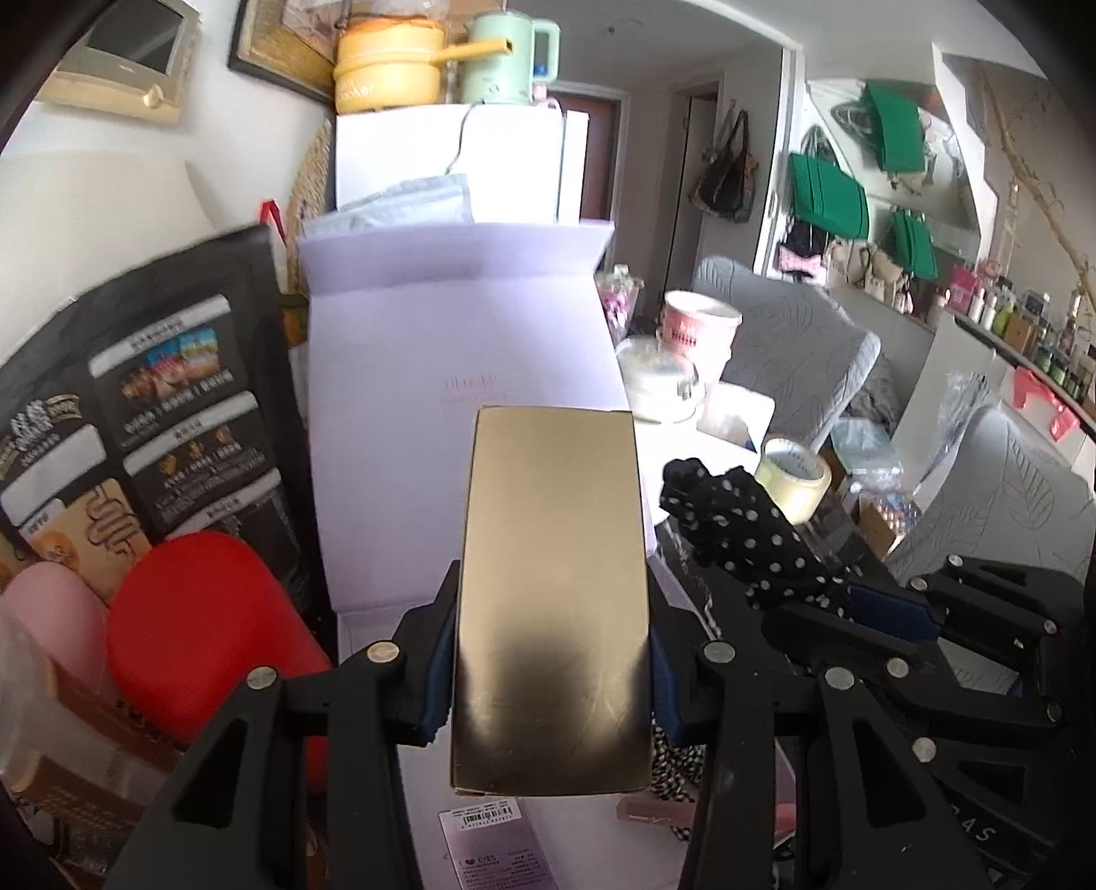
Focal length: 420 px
Q: If you pull the red container at (199, 613) toward the centre of the photo, on which side of it are you, right or left?
A: right
Q: Would a small pan to the left move the black polka-dot scrunchie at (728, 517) closer to the edge of the picture?
A: yes
Q: Drag the black polka-dot scrunchie horizontally toward the nearest side edge of the frame. Which of its sides is at the back, right or left?
A: left
